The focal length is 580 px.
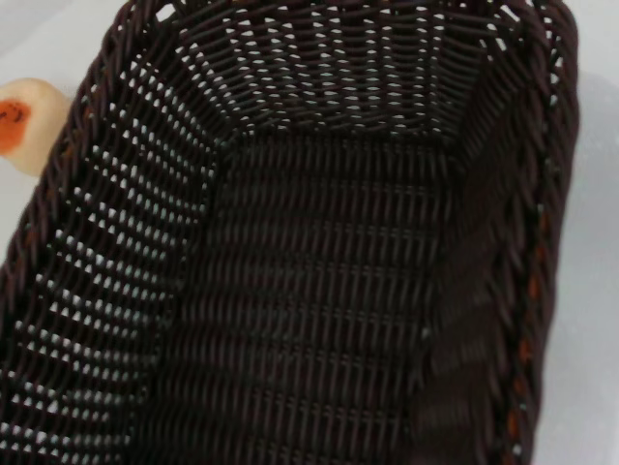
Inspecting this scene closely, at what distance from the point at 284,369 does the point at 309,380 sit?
14mm

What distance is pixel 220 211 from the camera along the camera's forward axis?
0.35m

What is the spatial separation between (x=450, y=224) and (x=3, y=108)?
0.29m

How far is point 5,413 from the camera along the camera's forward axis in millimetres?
247

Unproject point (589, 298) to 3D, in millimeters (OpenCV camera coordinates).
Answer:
(129, 31, 279)

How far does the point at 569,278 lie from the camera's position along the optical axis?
28.5 cm

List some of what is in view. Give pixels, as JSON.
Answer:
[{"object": "basket", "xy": [319, 271]}]

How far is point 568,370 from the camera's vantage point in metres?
0.27

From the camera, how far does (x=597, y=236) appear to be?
287mm

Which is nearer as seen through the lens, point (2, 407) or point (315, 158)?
point (2, 407)

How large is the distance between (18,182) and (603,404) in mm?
382

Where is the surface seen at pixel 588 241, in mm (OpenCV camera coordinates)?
(133, 4, 288)

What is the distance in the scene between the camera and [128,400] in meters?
0.31

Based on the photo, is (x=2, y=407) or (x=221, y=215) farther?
(x=221, y=215)

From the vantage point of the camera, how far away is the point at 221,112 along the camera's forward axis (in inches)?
13.43

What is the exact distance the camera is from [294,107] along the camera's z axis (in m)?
0.33
